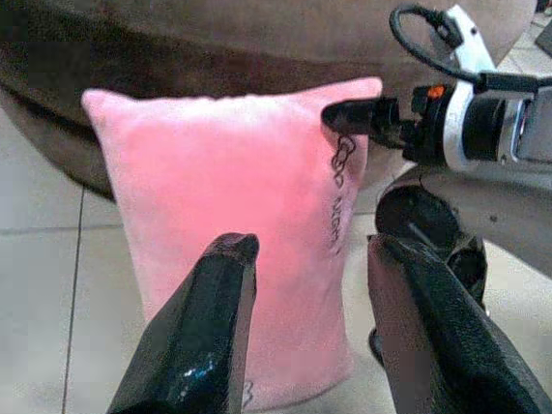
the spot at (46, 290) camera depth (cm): 55.3
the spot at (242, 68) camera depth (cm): 37.5
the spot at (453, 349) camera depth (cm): 6.0
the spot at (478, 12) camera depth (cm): 42.8
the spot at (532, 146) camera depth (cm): 24.5
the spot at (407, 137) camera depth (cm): 30.2
